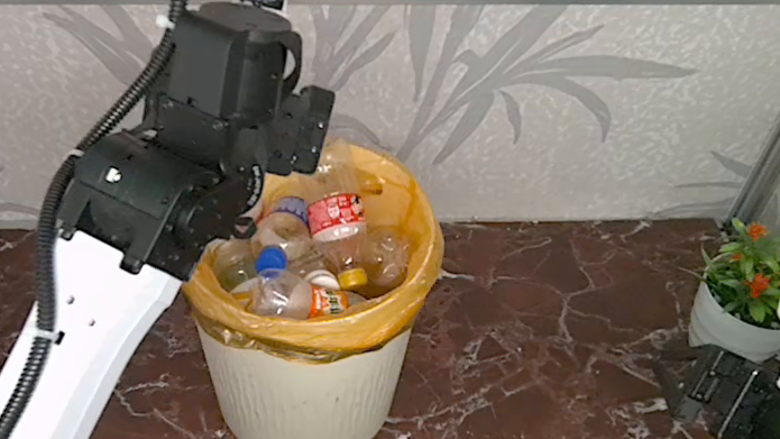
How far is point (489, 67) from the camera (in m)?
1.077
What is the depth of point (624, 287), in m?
1.174
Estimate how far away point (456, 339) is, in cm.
110.7
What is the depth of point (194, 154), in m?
0.500
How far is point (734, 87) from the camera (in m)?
1.100
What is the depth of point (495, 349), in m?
1.090
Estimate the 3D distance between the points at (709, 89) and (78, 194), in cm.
94.5
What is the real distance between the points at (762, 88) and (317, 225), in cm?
67.5
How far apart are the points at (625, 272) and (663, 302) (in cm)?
6.7
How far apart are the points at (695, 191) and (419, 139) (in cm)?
43.6
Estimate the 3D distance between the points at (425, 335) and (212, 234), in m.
0.661
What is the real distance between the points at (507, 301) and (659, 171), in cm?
31.2
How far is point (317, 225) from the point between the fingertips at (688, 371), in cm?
37.8
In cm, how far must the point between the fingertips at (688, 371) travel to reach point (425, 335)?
41.2
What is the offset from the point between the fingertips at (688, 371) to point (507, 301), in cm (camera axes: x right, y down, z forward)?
-6.5, -6.1, 40.8
